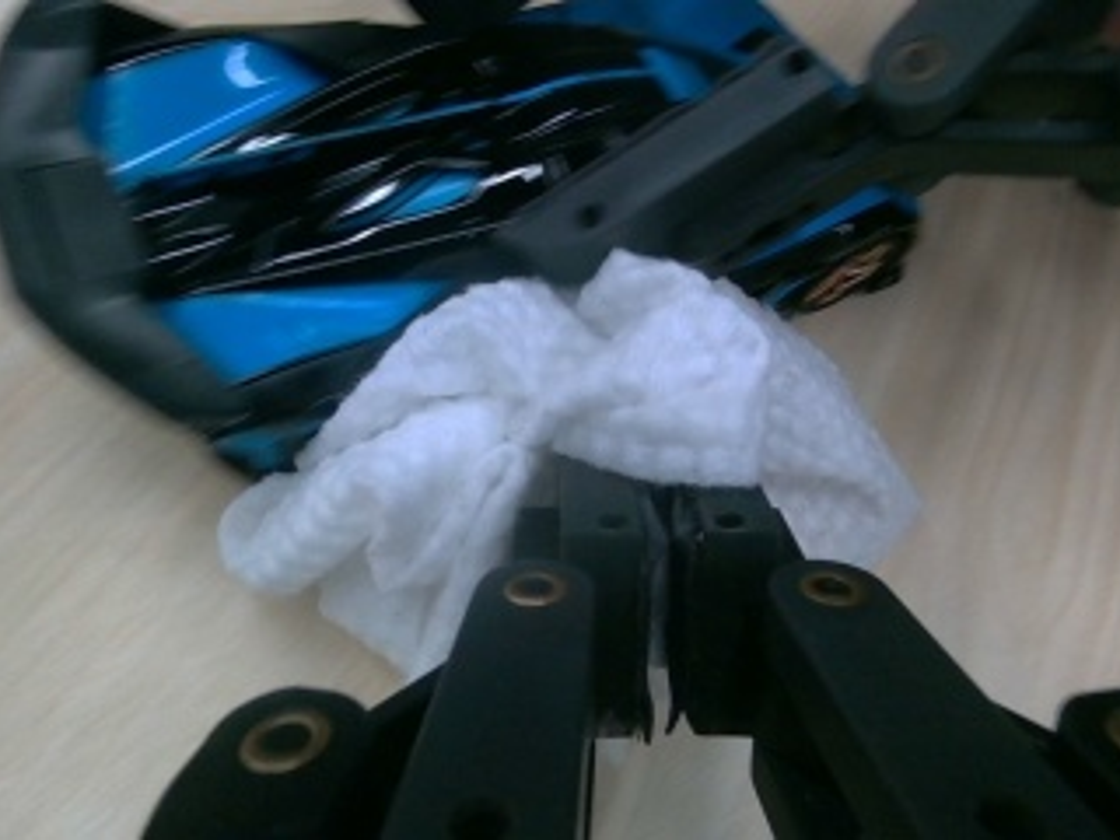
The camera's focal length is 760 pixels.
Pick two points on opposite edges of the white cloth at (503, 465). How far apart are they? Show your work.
Real size ≈ 8.1 cm
Edge pixels: (222, 534), (841, 384)
Apparent size = √((841 − 222)² + (534 − 384)²) = 637 px
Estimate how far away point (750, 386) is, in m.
0.08
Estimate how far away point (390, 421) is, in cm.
8.3
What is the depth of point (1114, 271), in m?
0.18
